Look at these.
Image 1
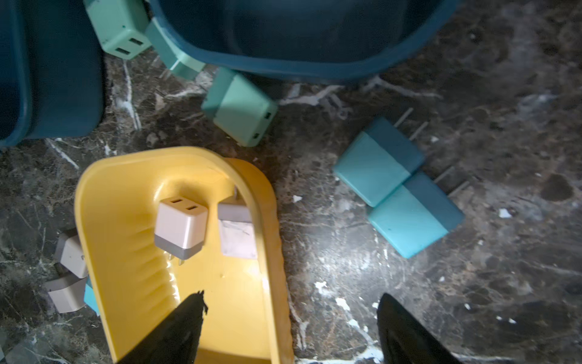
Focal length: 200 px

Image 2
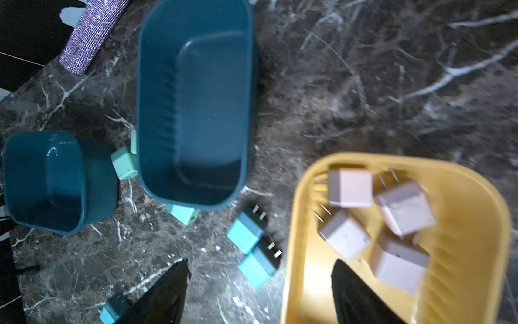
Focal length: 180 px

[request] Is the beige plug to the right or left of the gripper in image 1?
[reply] Left
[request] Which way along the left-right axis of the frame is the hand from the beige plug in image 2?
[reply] Left
